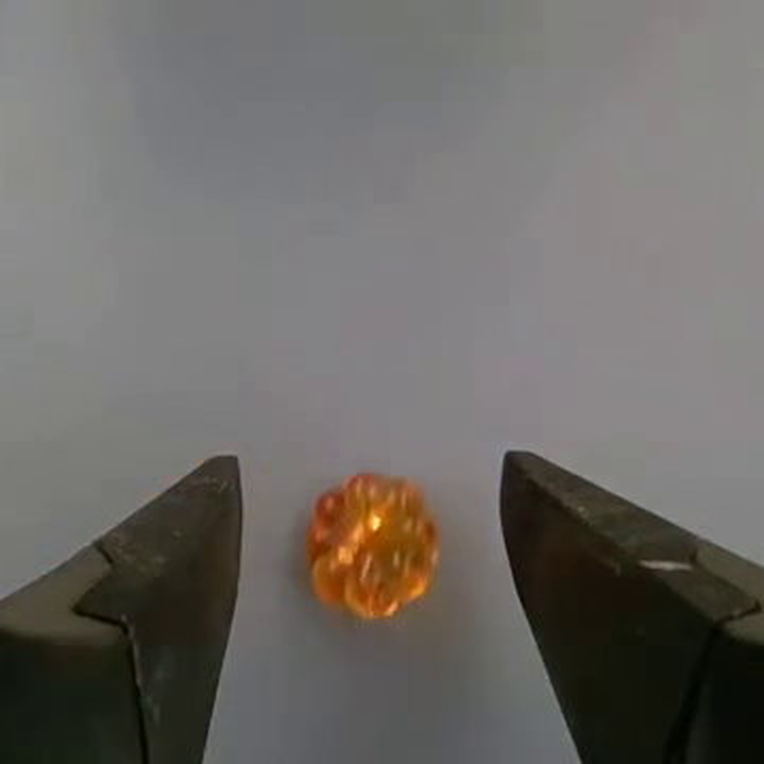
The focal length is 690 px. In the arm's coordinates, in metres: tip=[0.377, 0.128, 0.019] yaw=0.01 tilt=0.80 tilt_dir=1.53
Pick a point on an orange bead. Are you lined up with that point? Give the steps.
Orange bead: pixel (374, 531)
Where the gripper would land, going straight down: (353, 518)
Error right in the image ≈ 0.003 m
Error up in the image ≈ -0.002 m
Image right, in the arm's axes = (cos(yaw), sin(yaw)) = (cos(0.01), sin(0.01)) = (1.000, 0.010)
Image up, in the arm's axes = (-sin(yaw), cos(yaw)) = (-0.010, 1.000)
Move = error right * image right + error up * image up = 0.003 * (1.000, 0.010) + (-0.002) * (-0.010, 1.000) = (0.003, -0.002) m
New position = tip + move = (0.377, 0.128) + (0.003, -0.002) = (0.380, 0.126) m
Length of the move = sqrt(0.003^2 + (-0.002)^2) = 0.004 m
Lined up (within 0.02 m)? 0.004 < 0.02, so yes
